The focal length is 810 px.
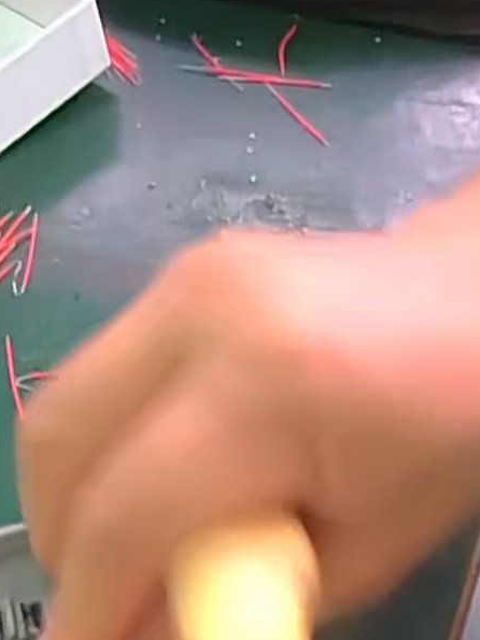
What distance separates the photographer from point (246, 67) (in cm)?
44.6

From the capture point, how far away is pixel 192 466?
0.443 ft

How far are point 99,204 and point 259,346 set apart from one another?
0.895 feet

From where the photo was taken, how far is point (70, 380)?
6.32 inches

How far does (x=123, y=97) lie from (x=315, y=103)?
102 millimetres

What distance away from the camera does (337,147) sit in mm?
408

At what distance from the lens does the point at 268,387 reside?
0.442 feet

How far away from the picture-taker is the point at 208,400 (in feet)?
0.449

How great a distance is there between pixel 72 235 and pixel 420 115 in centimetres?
18.4

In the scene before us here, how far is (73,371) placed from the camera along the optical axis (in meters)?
0.163

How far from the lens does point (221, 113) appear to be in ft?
1.399

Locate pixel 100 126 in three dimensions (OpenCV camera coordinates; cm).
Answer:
(-7.4, -10.1, 42.9)

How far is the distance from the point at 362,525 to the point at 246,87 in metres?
0.326

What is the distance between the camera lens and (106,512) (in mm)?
139

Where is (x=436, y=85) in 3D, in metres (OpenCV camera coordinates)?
(0.099, -0.118, 0.433)

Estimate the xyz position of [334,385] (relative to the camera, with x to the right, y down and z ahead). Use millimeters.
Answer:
(15, 11, 136)
